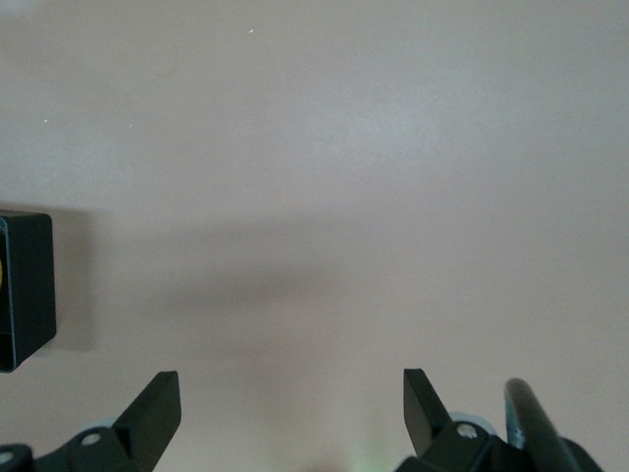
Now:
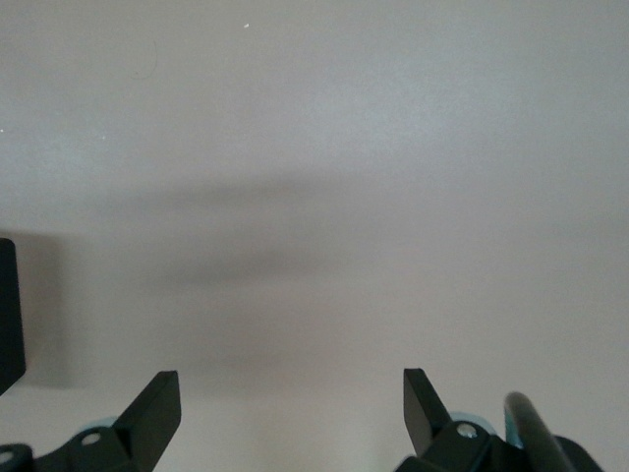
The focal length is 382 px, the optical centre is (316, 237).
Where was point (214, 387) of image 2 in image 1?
[223, 348]
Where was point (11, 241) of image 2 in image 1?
[48, 216]
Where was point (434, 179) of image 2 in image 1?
[413, 157]
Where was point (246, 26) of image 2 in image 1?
[251, 31]
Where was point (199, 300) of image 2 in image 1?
[210, 267]
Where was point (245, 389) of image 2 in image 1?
[250, 350]
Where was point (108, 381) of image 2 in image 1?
[128, 343]
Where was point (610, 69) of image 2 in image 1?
[556, 63]
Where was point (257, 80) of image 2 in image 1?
[261, 75]
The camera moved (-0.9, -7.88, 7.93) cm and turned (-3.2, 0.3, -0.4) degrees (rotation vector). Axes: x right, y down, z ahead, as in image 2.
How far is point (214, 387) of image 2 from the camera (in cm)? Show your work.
In image 1: (223, 348)
Lens distortion: small
With the camera's turn undone = (223, 348) rotated by (3.2, -0.3, 0.4) degrees = (222, 325)
Shift in y = 325 − 387 = -62 px
Pixels from centre = 325 − 237 = 88 px
Depth = (focal length × move down − pixels from centre × move ahead) / shift = (382 × (-7.88) − 88 × 7.93) / (-62) = (-3010.16 − 697.84) / (-62) = -3708 / (-62) = 59.8 cm
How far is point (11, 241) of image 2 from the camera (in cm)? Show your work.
In image 1: (48, 216)
Lens distortion: small
With the camera's turn undone = (48, 216) rotated by (3.2, -0.3, 0.4) degrees = (44, 192)
Shift in y = 192 − 241 = -49 px
Pixels from centre = 192 − 237 = -45 px
Depth = (focal length × move down − pixels from centre × move ahead) / shift = (382 × (-7.88) − (-45) × 7.93) / (-49) = (-3010.16 − (-356.85)) / (-49) = -2653.31 / (-49) = 54.1 cm
